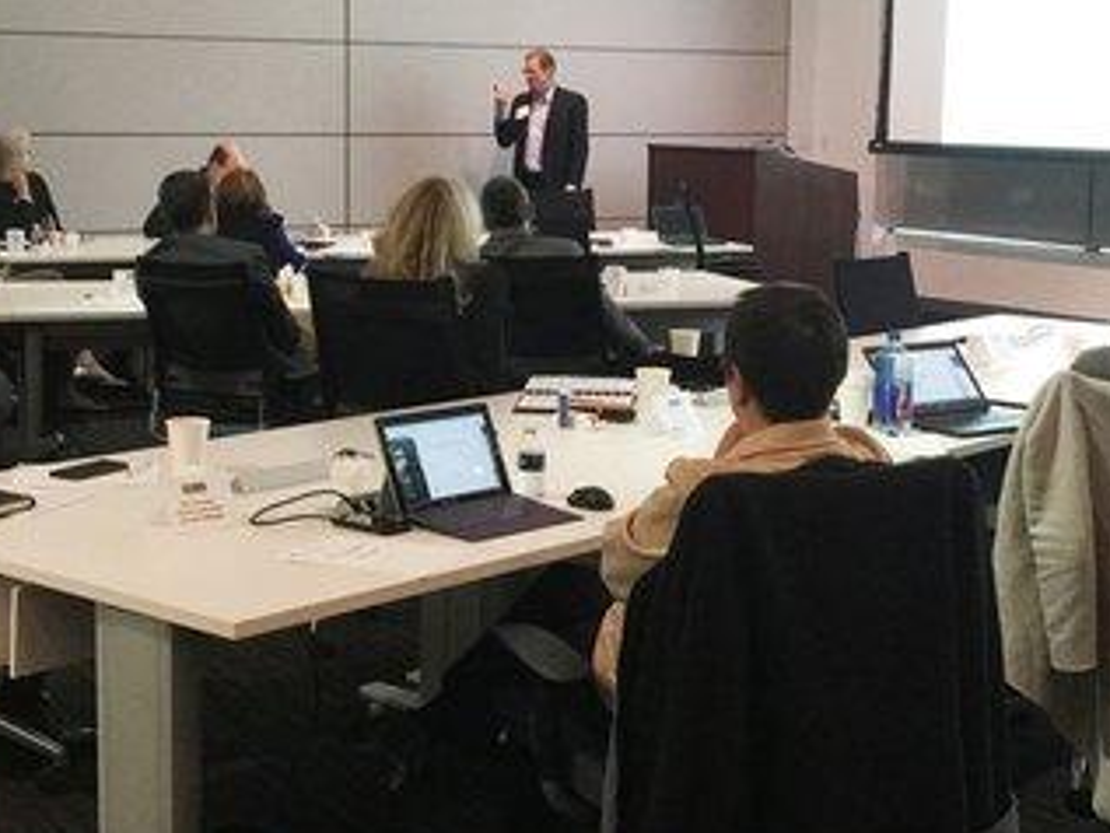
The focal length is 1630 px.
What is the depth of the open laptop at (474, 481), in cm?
299.2
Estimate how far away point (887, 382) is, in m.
3.865
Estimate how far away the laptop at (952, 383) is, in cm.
398.4
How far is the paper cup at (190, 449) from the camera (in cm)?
311.1
